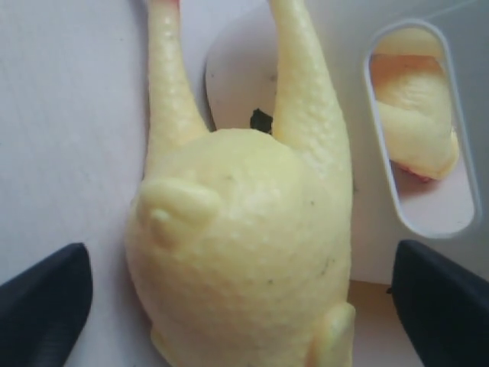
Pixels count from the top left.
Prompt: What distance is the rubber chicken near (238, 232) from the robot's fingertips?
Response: 0.018m, roughly.

